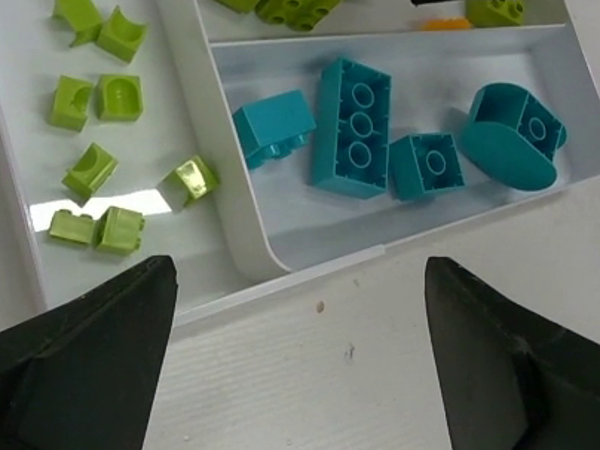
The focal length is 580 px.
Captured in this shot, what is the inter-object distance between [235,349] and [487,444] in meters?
0.173

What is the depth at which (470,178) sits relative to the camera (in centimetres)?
34.1

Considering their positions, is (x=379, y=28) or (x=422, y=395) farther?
(x=379, y=28)

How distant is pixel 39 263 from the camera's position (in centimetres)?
19.4

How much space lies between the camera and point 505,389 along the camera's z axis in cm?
8.7

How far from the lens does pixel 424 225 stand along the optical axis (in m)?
0.318

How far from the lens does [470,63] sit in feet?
1.186

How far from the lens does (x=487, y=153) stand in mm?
330

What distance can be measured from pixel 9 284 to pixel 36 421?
160mm

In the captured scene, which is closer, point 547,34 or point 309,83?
point 309,83

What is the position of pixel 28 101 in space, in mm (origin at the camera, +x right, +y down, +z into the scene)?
(-108, -49, 236)

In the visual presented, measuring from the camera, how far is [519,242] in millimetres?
354

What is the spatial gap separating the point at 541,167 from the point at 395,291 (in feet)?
0.363

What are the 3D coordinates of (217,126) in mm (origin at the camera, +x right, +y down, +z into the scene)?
(-34, -41, 244)

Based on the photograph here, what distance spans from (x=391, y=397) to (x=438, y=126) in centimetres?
15.6

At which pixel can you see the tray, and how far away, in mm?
[0,21], 237 mm

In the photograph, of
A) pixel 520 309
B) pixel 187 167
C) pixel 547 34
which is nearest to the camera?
pixel 520 309

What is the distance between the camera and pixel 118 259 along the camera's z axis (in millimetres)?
241
